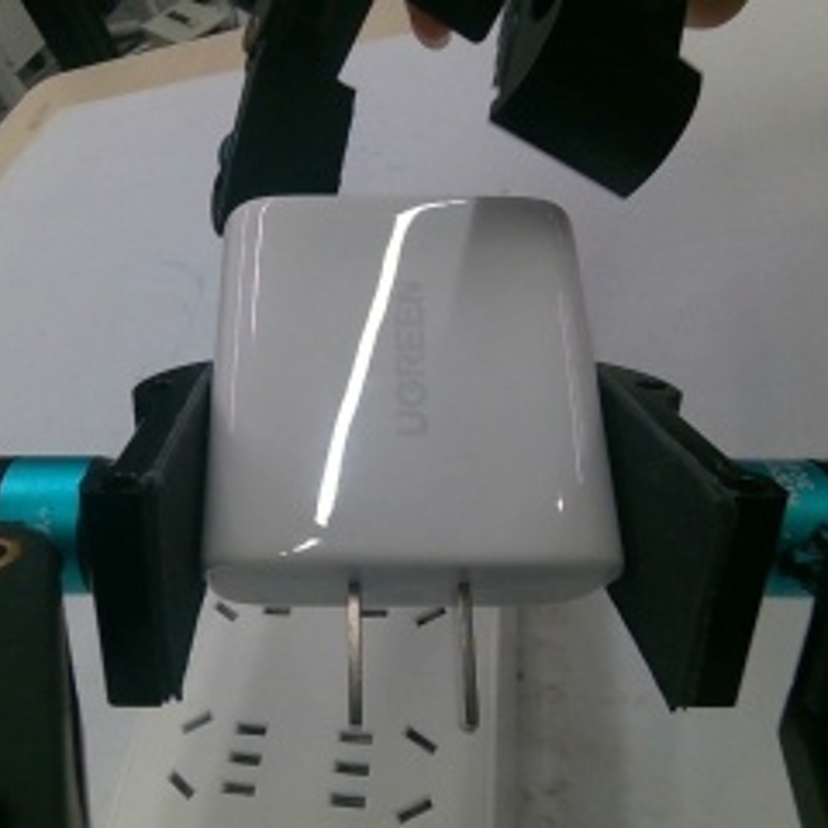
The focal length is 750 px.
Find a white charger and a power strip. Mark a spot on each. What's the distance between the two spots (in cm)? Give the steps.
White charger: at (401, 398), depth ≈ 9.2 cm
Power strip: at (326, 760), depth ≈ 16.0 cm
Gap across the image ≈ 7.7 cm
Depth gap = 16.0 - 9.2 = 6.8 cm
Distance = √(gap across the image² + depth gap²) = √(7.7² + 6.8²) = 10.3 cm
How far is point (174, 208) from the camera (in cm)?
40.2
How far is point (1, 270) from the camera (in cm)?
41.3
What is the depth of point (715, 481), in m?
0.072
